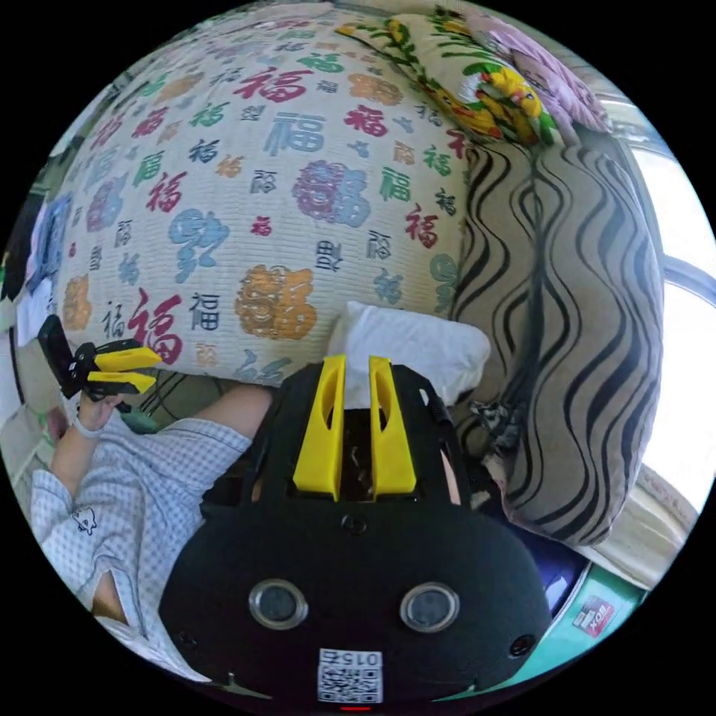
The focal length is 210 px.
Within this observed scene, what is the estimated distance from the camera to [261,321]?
390mm

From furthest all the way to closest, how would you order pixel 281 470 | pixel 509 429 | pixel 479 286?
pixel 479 286
pixel 509 429
pixel 281 470

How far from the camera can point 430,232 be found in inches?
17.19

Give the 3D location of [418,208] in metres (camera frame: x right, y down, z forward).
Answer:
(0.146, -0.375, 0.409)

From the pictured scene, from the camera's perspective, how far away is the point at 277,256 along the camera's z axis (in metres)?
0.36

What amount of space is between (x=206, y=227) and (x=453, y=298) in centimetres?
60.2

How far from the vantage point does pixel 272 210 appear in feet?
1.07

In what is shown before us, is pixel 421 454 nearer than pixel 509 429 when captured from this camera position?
Yes

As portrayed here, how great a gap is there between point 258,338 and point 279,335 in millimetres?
44

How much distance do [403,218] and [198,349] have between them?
0.54 meters

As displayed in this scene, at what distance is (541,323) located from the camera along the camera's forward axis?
0.31 metres

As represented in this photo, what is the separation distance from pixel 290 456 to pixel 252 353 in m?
0.39

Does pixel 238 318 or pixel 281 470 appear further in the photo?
pixel 238 318

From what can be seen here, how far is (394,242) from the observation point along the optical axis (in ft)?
1.38

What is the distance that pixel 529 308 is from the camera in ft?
1.09

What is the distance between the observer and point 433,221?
0.43 meters

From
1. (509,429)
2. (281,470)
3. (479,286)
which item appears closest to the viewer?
(281,470)

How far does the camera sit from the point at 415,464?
64 millimetres

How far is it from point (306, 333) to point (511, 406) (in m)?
0.46

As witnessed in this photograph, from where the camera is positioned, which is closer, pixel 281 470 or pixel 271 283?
pixel 281 470

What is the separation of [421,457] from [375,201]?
1.642 ft

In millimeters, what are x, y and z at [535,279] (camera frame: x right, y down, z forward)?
(369, -174, 315)

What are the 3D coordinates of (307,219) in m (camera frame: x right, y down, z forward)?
(-0.100, -0.289, 0.353)
